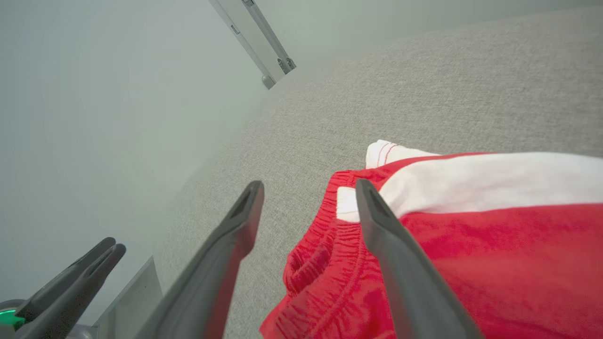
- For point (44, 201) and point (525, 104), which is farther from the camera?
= point (44, 201)
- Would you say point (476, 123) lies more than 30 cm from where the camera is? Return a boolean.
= False
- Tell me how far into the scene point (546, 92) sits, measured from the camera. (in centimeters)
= 18.1
